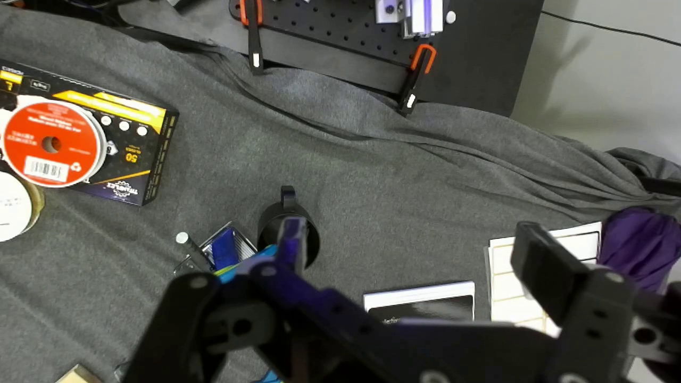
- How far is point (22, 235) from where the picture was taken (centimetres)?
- The depth is 53.7 cm.
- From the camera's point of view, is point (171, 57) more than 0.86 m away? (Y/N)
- N
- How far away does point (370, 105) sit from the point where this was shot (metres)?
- 0.584 m, roughly.
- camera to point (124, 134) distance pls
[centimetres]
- Looks like 48.4 cm.
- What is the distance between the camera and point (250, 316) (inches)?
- The camera is 4.4 in from point (250, 316).
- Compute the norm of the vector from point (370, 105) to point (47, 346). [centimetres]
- I'd say 58.8 cm.
